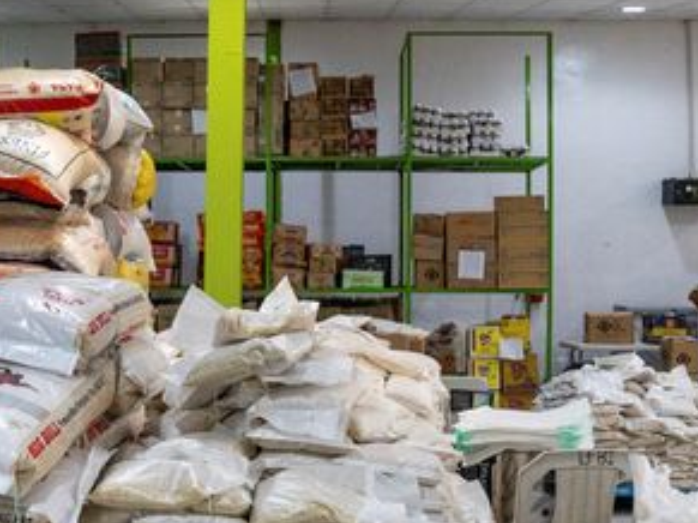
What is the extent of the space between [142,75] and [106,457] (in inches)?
218

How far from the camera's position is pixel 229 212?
5.99 m

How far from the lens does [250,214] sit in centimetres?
793

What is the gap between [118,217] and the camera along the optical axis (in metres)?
5.00

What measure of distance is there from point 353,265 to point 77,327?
17.8ft

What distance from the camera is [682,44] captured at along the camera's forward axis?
34.4ft

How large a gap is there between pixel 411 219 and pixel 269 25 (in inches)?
127

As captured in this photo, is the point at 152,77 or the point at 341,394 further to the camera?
the point at 152,77

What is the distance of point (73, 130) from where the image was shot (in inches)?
162

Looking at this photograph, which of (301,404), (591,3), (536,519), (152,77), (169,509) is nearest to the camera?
(169,509)

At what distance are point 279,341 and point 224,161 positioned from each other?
2965 mm

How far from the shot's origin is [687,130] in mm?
10426

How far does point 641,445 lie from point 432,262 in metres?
2.83

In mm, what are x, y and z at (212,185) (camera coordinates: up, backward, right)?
(399, -5962, -735)

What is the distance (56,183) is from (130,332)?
65cm

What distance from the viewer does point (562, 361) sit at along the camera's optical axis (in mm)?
10203

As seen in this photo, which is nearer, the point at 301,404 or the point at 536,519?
the point at 301,404

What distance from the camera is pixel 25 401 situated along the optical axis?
8.36ft

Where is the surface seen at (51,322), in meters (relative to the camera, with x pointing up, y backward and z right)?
(-0.15, -2.76, -0.75)

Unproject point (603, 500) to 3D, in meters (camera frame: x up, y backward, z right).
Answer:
(-0.89, -4.27, 0.93)

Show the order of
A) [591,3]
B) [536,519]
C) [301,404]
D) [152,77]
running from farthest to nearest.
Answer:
[591,3] → [152,77] → [536,519] → [301,404]

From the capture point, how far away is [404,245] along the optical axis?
7.82 metres
